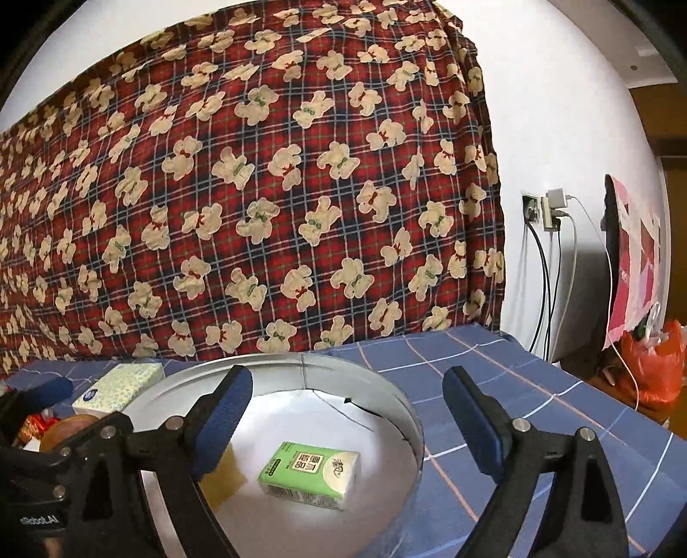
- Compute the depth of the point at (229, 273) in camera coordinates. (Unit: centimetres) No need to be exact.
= 41
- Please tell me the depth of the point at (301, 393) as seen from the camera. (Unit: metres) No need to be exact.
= 0.30
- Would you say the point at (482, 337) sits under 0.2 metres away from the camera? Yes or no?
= no
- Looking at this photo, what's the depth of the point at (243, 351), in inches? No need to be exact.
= 18
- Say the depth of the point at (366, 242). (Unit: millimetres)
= 454
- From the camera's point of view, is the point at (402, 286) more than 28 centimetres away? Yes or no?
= yes
